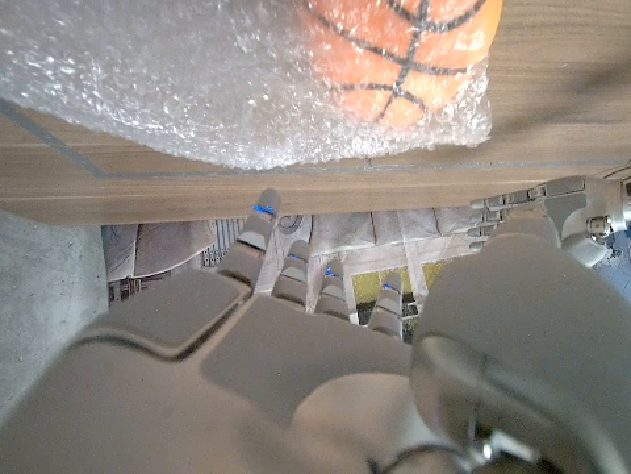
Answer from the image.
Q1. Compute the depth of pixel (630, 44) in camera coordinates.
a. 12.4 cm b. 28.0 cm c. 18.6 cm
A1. b. 28.0 cm

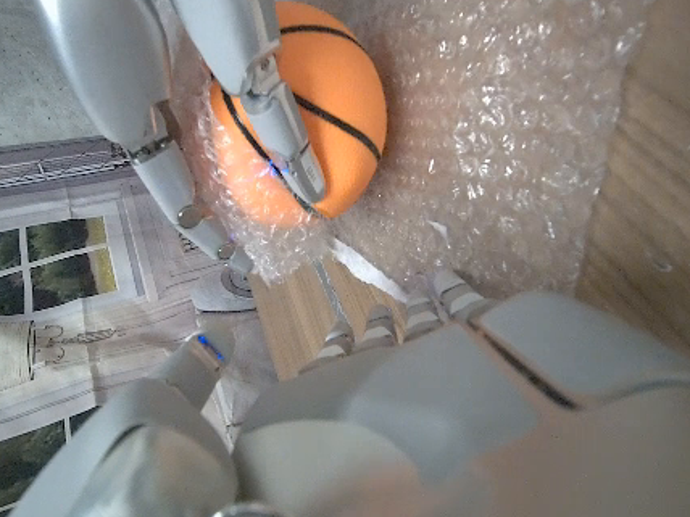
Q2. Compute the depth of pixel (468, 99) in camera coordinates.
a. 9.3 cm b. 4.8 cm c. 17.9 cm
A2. c. 17.9 cm

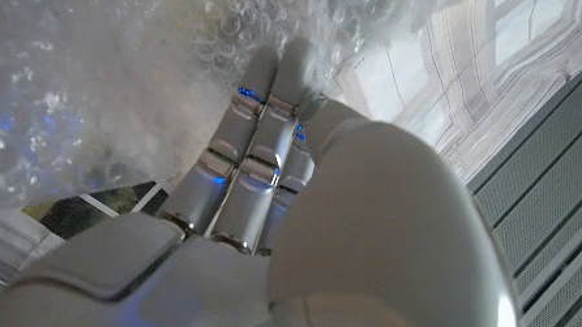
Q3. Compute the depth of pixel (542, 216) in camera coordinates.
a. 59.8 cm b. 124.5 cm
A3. b. 124.5 cm

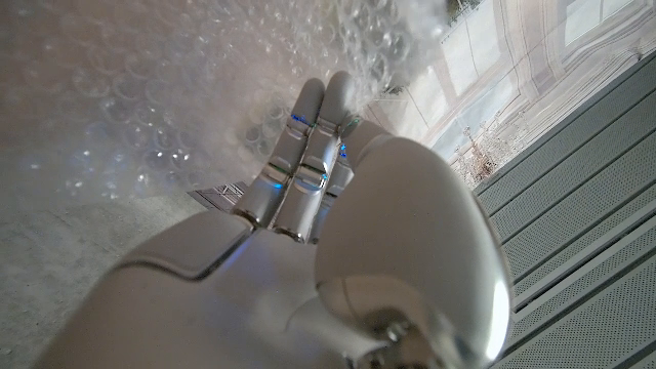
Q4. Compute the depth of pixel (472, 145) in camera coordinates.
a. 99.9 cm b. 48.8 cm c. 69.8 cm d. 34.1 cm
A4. c. 69.8 cm

